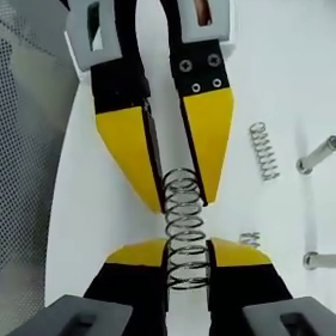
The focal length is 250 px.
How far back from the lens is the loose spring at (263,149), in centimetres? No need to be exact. ~21 centimetres
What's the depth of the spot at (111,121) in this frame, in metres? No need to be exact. ~0.11 metres
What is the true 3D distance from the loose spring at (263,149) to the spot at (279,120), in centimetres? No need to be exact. ~4 centimetres
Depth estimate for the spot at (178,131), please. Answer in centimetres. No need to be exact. ~23 centimetres
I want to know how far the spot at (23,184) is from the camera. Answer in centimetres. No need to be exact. ~23 centimetres
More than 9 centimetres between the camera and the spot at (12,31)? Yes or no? Yes
